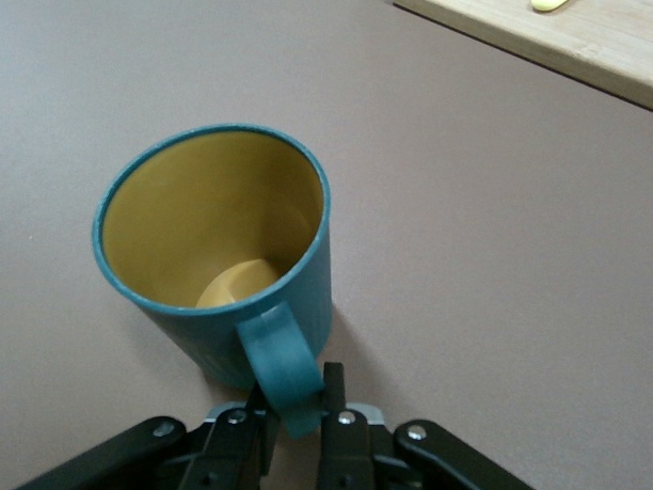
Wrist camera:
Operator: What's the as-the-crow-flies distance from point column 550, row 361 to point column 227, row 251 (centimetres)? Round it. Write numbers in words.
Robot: Sixteen centimetres
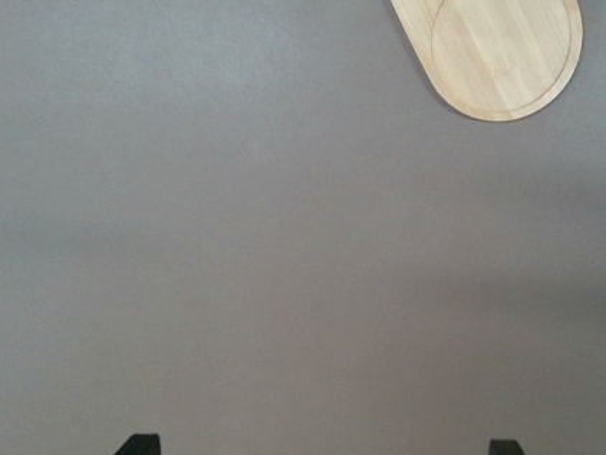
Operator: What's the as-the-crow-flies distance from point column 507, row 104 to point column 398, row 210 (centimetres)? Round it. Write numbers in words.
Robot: Fourteen centimetres
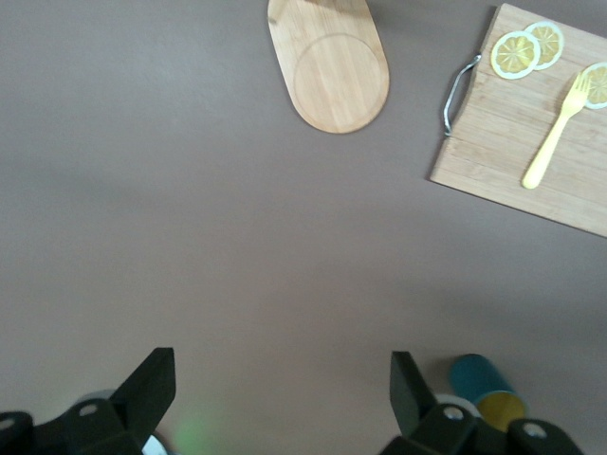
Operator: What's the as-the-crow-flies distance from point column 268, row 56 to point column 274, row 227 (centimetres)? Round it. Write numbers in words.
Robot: Twenty-four centimetres
